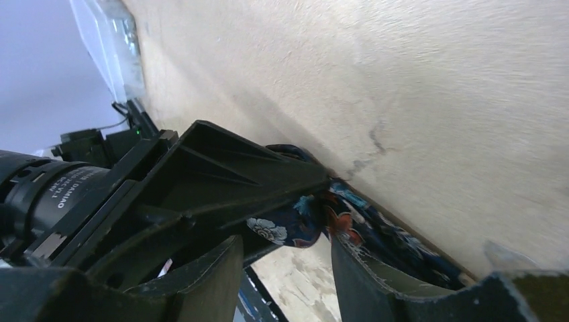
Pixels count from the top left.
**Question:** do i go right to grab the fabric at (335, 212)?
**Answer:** yes

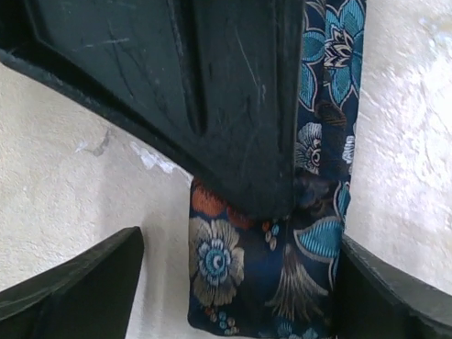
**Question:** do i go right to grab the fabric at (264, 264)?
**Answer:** yes

